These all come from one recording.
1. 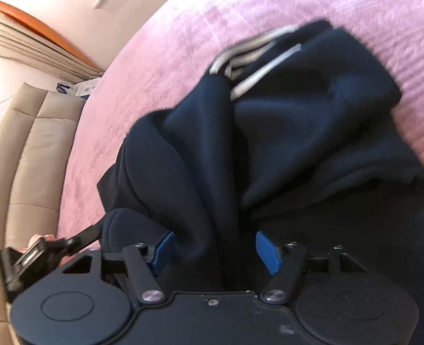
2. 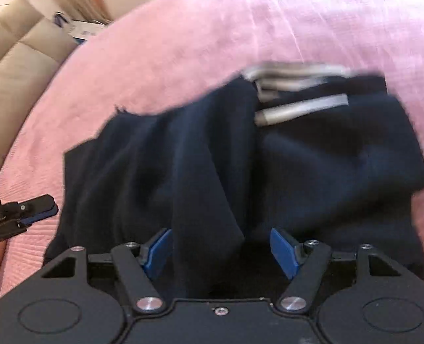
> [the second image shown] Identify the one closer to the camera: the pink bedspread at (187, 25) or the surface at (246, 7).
the surface at (246, 7)
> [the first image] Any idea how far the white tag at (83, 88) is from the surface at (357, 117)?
around 78.9 inches
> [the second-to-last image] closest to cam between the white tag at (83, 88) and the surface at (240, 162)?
the surface at (240, 162)
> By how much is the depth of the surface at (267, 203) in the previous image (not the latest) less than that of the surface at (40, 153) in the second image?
19.3 inches
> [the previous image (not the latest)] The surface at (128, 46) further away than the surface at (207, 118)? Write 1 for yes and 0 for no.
1
